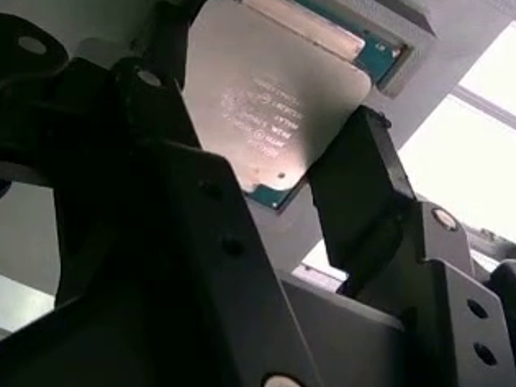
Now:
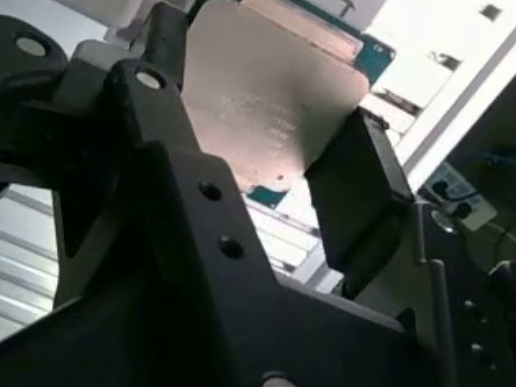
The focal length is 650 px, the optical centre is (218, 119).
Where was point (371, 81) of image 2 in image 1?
moved
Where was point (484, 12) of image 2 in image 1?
out of view
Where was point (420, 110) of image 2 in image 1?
hidden
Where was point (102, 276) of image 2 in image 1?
on the gripper
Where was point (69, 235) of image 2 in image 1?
on the gripper
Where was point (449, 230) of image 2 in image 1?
on the gripper
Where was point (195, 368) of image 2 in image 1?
on the gripper
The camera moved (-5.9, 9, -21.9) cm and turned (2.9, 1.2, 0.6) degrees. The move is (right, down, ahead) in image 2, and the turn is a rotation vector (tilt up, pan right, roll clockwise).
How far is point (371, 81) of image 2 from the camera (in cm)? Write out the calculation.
Match in image 1: it moved, so can't triangulate
Depth by eye ≈ 14.5 cm
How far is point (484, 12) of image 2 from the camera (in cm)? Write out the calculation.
Match in image 1: out of view, so can't triangulate
Depth by eye ≈ 40.3 cm
